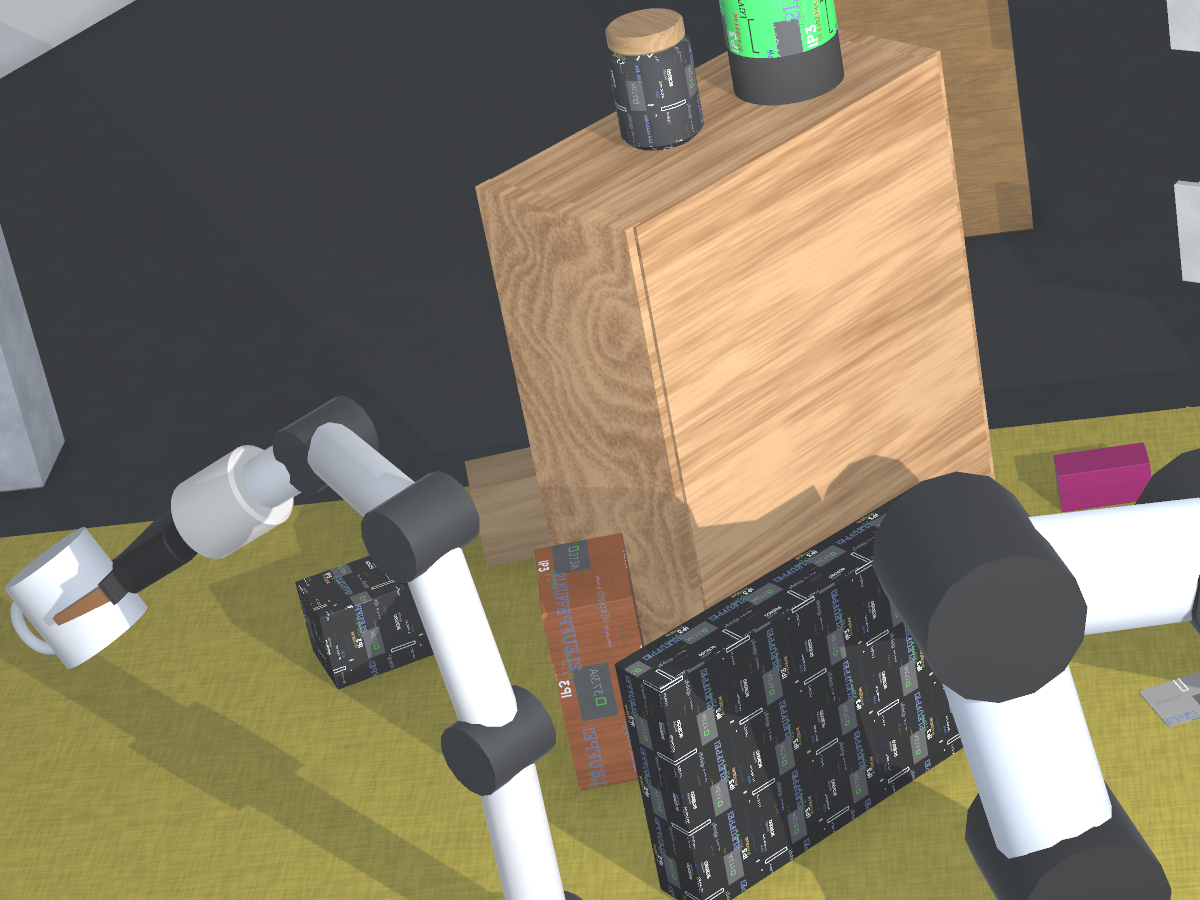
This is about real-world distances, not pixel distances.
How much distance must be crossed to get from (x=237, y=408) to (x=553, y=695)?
2214mm

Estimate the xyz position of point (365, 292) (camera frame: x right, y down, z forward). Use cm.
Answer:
(-37.5, -25.2, 489.3)

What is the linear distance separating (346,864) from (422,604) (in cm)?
36.0

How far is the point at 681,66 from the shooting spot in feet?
7.596

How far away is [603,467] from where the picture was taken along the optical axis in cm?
239.1

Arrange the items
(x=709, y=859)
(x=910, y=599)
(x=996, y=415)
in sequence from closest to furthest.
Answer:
(x=910, y=599)
(x=709, y=859)
(x=996, y=415)

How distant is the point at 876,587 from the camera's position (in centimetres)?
219.9

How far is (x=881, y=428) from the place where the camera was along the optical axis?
248.1cm

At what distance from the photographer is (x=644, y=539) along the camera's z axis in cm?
239.5

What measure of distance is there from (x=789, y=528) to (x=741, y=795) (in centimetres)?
32.1

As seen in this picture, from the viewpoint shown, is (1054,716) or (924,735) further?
(924,735)

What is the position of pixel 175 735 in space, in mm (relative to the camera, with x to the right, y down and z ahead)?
(-350, 235, 2523)

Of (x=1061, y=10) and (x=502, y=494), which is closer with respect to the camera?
(x=502, y=494)

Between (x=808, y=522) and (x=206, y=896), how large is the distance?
558mm

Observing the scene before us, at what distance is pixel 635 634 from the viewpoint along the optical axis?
2286 mm

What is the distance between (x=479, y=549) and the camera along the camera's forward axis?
8.858 feet

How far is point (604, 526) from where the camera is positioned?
2429mm
